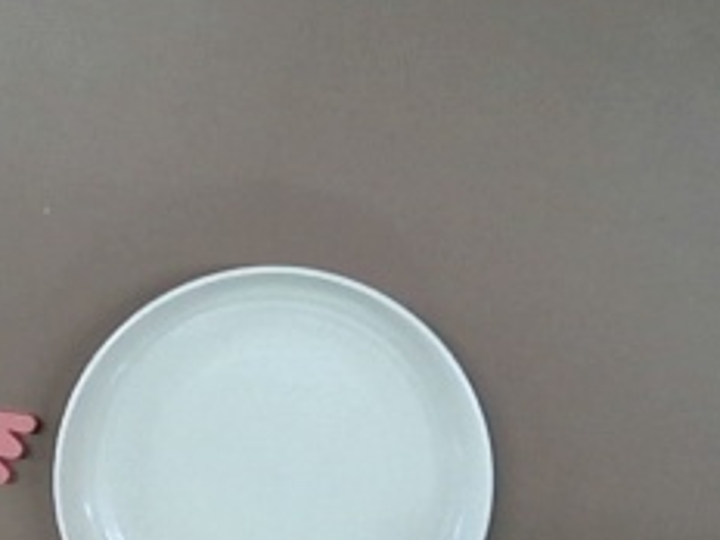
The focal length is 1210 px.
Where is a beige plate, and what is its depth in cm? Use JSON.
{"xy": [274, 476], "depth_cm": 56.2}
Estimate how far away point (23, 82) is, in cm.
53.7
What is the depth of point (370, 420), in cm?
55.4
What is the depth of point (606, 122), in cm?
53.5
